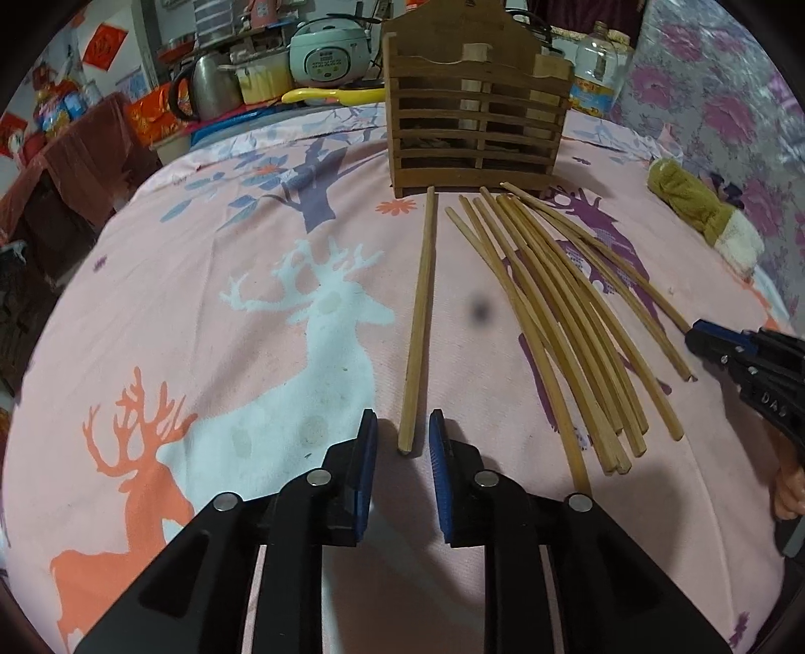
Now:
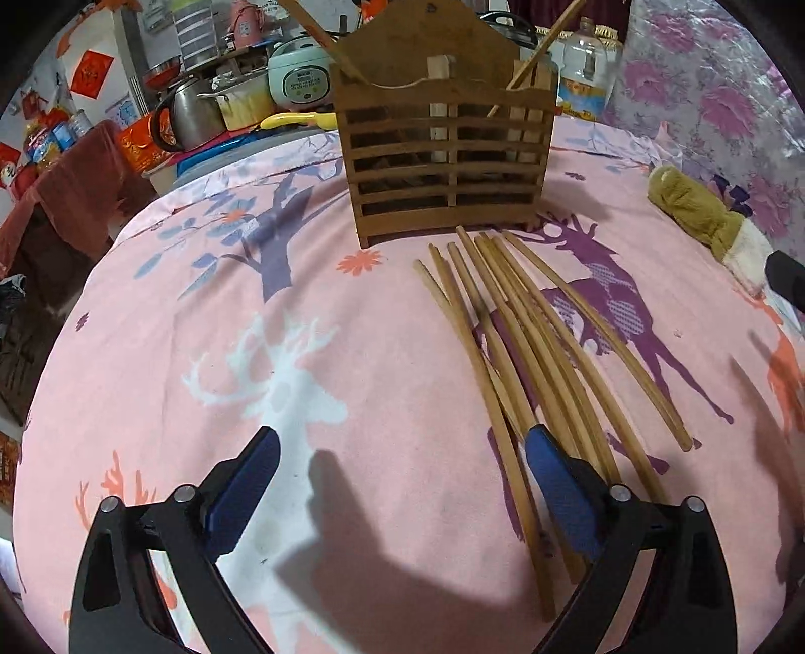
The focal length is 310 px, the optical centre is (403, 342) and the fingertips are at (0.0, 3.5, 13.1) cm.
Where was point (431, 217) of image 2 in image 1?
[459, 176]
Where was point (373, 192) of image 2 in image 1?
[412, 148]
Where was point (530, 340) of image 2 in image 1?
[549, 274]
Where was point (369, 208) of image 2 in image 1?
[407, 161]
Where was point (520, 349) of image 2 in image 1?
[542, 280]
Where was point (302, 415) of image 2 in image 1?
[352, 317]
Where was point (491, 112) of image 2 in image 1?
[516, 93]
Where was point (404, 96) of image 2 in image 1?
[448, 71]
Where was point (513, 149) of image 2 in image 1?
[532, 125]
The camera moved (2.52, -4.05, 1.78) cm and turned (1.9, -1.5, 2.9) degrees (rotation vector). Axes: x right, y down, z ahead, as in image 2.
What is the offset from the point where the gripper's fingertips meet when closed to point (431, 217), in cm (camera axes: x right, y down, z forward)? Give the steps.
Match in image 1: (459, 176)
Lens distortion: too large to triangulate
Depth: about 20.8 cm
Right of the camera: about 2.0 cm
Down from the camera: about -8.9 cm
From the fingertips = (right, down, depth) - fingertips = (2.0, -8.9, 20.8) - (0.0, 3.5, 13.1) = (2.0, -12.4, 7.7) cm
Is that point where the fingertips would close? no
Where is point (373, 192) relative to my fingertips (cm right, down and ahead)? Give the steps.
Match in image 1: (412, 148)
Lens distortion: too large to triangulate
Depth: about 18.9 cm
Right of the camera: about -2.0 cm
Down from the camera: about -10.0 cm
From the fingertips = (right, down, depth) - fingertips = (-2.0, -10.0, 18.9) - (0.0, 3.5, 13.1) = (-2.0, -13.5, 5.8) cm
Is that point where the fingertips would close? no
